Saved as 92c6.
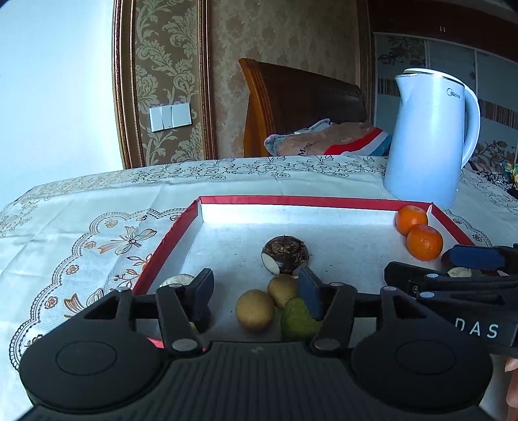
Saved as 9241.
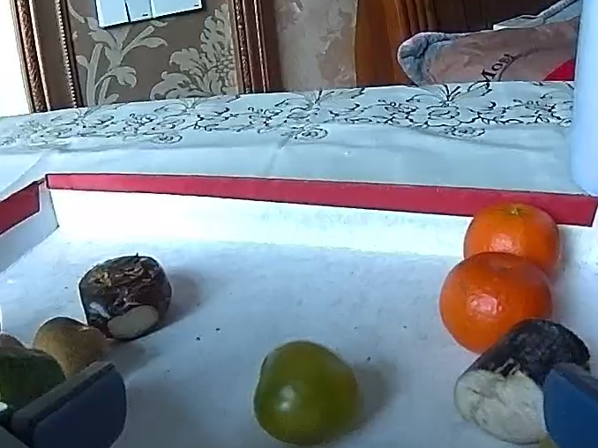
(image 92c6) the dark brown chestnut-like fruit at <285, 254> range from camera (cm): 20.7
